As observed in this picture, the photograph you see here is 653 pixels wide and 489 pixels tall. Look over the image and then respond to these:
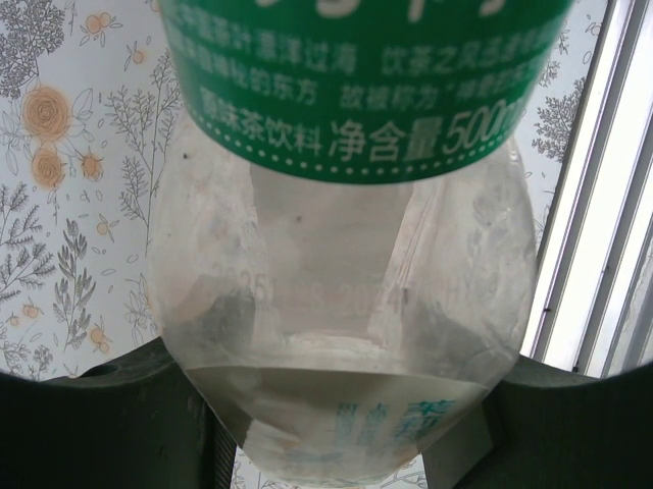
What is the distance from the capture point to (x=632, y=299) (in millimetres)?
267

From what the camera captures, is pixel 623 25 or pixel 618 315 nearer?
pixel 623 25

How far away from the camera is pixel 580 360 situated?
0.278 meters

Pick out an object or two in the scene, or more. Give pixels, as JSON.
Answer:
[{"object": "bottle", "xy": [348, 254]}, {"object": "green label", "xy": [367, 80]}]

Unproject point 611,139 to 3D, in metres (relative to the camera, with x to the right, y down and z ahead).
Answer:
(0.188, -0.069, 0.257)

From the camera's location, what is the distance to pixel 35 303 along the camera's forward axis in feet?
1.081

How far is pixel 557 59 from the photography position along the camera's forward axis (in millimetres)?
255

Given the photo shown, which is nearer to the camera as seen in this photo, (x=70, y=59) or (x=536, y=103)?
(x=536, y=103)

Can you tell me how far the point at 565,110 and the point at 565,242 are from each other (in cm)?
8.7

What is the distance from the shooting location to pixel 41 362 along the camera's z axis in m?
0.336

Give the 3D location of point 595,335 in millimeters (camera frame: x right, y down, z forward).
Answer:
(189, 63, 274)

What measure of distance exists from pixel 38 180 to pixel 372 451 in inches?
13.90

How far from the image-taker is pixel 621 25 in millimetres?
248

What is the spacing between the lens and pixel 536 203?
0.268 metres

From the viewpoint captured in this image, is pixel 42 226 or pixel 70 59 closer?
pixel 70 59

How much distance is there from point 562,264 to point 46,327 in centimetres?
40.4

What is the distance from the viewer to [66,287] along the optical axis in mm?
324

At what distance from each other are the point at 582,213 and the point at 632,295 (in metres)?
0.066
